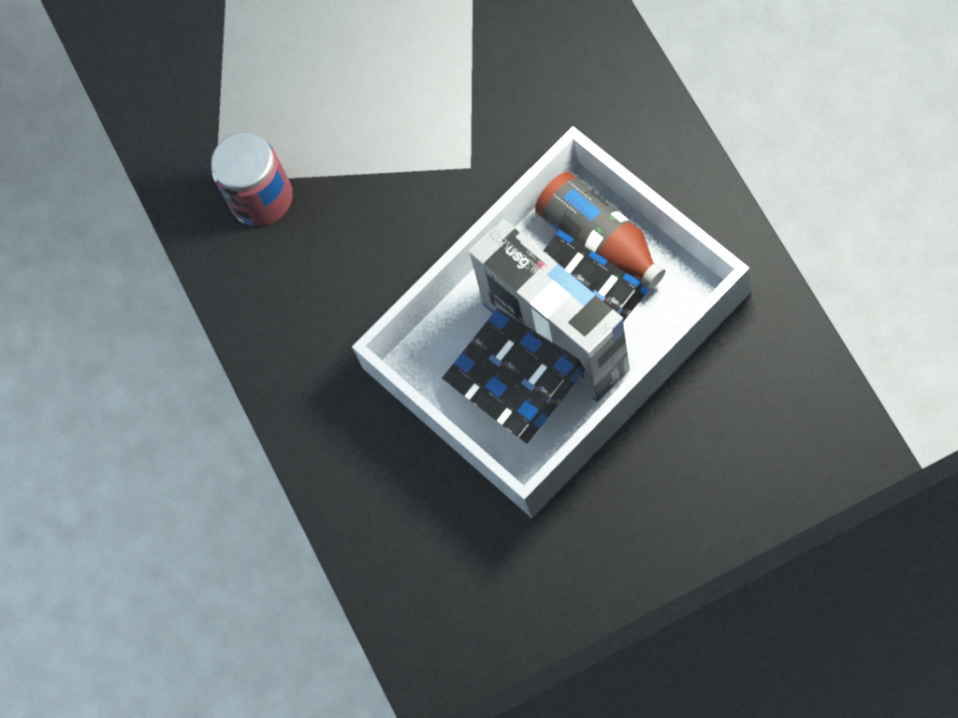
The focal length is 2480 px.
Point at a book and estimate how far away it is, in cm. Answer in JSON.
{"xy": [529, 361], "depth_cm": 304.0}
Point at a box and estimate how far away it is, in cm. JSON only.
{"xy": [551, 305], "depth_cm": 297.4}
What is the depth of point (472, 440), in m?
3.092
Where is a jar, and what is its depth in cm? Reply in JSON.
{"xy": [251, 179], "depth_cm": 314.3}
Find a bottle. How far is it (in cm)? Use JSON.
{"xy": [598, 227], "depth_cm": 310.2}
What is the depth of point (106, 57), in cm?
337.8
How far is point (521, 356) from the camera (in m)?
3.051
